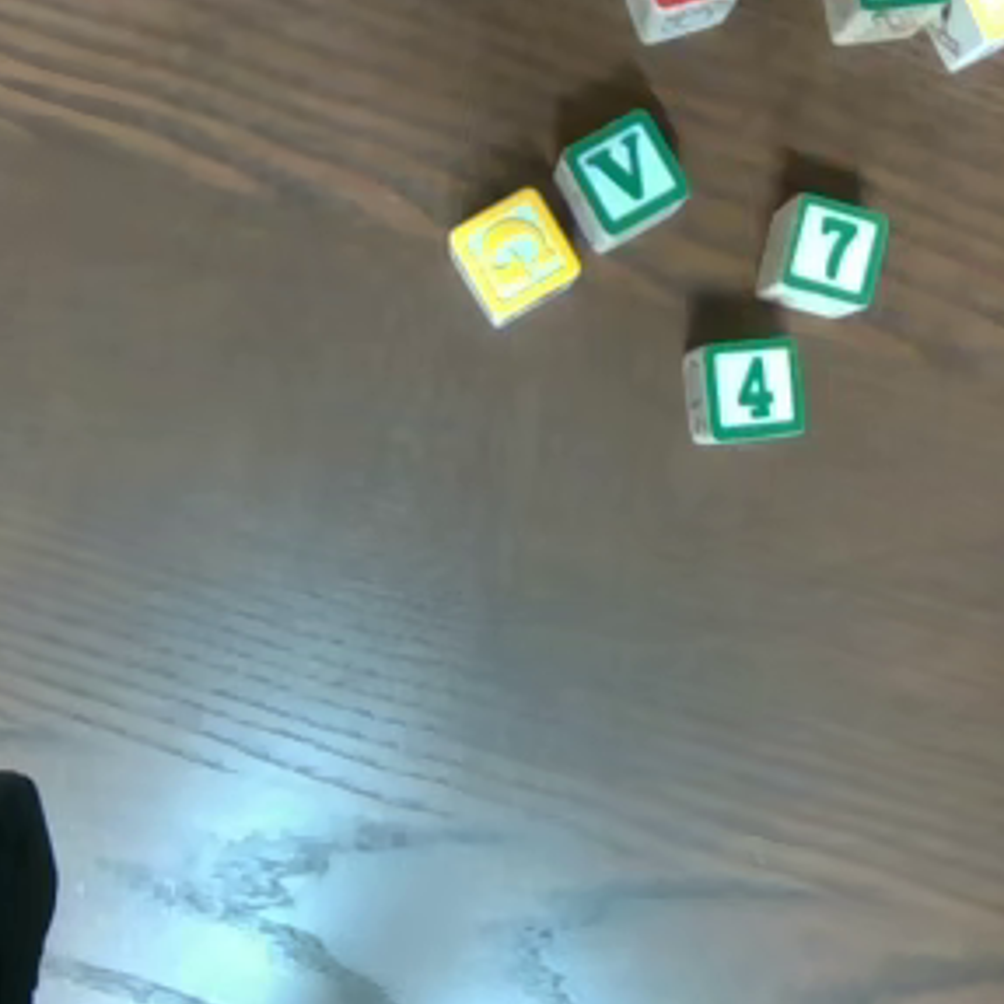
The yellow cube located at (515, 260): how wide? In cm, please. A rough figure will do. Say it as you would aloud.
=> three centimetres
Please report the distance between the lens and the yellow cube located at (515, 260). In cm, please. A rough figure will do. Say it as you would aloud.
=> thirty-four centimetres
